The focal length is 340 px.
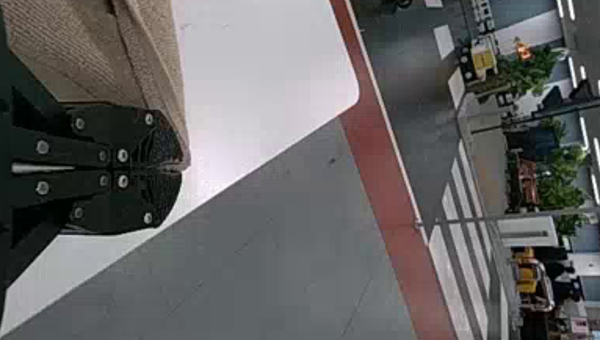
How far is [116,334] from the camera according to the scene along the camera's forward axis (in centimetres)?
93.1

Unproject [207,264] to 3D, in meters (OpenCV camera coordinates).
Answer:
(-0.335, 0.340, 1.229)

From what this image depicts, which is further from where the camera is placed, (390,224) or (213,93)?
(390,224)

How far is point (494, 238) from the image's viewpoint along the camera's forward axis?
6579 millimetres

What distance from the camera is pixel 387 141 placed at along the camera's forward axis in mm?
3055

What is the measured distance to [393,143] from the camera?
10.404ft

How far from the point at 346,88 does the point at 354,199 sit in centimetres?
181.4

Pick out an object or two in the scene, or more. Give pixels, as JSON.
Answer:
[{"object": "towel", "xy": [148, 50]}]

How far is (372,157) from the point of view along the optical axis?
8.837ft

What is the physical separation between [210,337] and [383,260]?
1.595 metres

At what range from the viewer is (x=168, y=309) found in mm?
1071

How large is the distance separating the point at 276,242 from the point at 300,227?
19.8cm

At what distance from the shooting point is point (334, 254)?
1.953 meters

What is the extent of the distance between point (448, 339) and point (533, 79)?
21.857 feet

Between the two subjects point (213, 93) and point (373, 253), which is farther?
point (373, 253)

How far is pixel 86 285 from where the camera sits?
899mm

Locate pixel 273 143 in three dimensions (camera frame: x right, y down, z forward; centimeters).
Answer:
(-2.8, -2.8, 35.6)

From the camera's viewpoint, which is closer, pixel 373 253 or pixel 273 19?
pixel 273 19
